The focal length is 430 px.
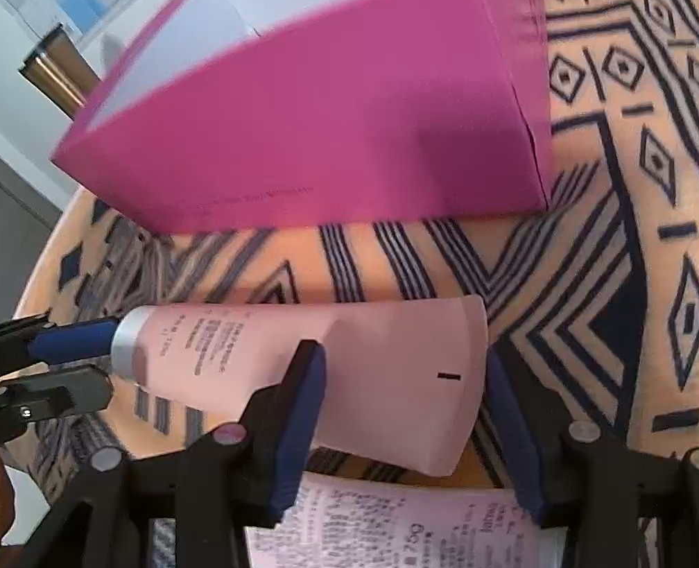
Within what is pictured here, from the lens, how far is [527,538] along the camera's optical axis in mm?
82

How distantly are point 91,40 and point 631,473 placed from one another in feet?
2.569

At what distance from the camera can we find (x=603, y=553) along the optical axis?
0.142 ft

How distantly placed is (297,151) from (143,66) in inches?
9.09

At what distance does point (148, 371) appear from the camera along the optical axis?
0.170 m

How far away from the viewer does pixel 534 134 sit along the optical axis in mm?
123

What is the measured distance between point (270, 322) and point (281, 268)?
69 millimetres

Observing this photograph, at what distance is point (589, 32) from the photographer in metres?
0.179

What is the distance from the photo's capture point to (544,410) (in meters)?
0.079

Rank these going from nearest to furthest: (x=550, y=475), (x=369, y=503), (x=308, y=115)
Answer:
(x=550, y=475) → (x=369, y=503) → (x=308, y=115)

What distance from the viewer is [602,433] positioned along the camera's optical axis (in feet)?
0.222

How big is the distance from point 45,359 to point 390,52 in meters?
0.212

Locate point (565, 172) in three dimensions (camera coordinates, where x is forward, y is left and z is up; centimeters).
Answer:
(15.3, -8.7, 4.4)

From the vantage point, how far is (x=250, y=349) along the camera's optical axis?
14.5cm

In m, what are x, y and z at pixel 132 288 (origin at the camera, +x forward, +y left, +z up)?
(0.289, 0.162, -0.006)

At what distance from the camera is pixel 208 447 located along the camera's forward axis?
0.075 m

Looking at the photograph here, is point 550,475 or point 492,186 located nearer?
point 550,475

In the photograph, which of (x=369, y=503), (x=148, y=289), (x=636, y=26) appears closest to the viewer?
(x=369, y=503)

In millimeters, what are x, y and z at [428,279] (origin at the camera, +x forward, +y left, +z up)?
(166, -31, 2)

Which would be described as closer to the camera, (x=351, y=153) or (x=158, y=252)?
(x=351, y=153)

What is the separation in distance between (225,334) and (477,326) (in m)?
0.092

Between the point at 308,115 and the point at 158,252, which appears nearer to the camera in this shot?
the point at 308,115

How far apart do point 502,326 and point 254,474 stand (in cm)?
10.0
